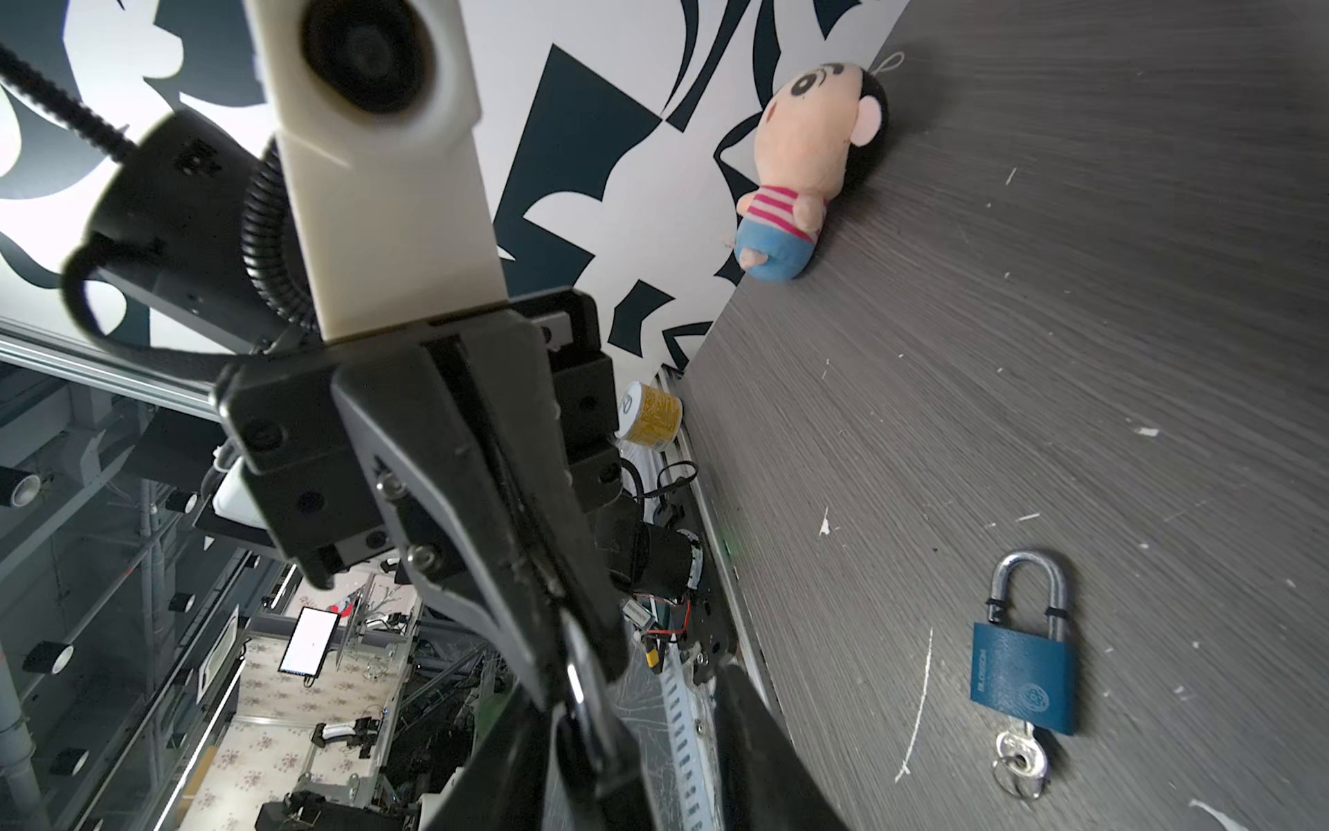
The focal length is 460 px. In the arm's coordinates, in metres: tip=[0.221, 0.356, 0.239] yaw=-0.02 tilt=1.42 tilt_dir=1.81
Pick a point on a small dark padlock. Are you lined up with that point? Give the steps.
Small dark padlock: at (1022, 679)
Going straight down, the gripper lands at: (1149, 794)
Offset right in the image ≈ -0.016 m
Offset up in the image ≈ 0.040 m
Image right, in the arm's axes = (cos(yaw), sin(yaw)) = (cos(-0.02), sin(-0.02)) = (1.000, -0.020)
Image up, in the arm's axes = (-sin(yaw), cos(yaw)) = (0.020, 1.000)
Move = offset right · image right + offset up · image up = -0.016 · (1.000, -0.020) + 0.040 · (0.020, 1.000) = (-0.015, 0.040) m
New position = tip + move = (0.221, 0.356) + (-0.015, 0.040) = (0.206, 0.396) m
Length of the move = √((-0.015)² + 0.040²) = 0.043 m
Lined up (within 0.02 m)? 0.043 ≥ 0.02, so no
